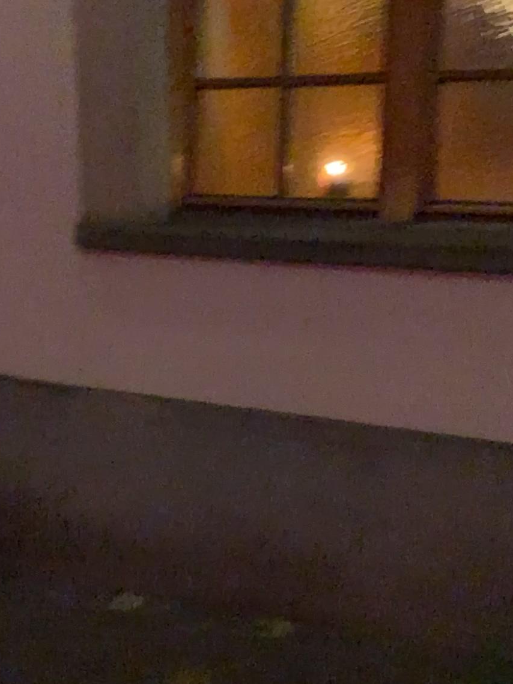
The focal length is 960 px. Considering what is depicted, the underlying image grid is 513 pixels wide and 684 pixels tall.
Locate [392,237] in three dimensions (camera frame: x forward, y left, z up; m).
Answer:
(2.38, -0.34, 0.26)

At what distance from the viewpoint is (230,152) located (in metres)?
2.69

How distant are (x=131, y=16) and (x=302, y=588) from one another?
5.33ft

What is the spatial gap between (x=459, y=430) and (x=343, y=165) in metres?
0.78

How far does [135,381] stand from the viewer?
8.89 feet

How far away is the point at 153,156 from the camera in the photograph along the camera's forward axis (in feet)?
8.78

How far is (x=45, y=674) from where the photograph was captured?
2.37m

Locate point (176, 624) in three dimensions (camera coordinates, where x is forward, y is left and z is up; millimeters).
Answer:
(2590, 218, -767)

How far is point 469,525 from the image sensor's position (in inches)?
92.4

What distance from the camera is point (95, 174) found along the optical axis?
265cm

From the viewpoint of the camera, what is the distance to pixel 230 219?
8.56ft

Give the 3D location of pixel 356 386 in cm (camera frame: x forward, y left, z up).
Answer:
(243, -25, -11)

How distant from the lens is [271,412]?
2532 mm

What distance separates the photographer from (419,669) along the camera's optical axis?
2.33 m
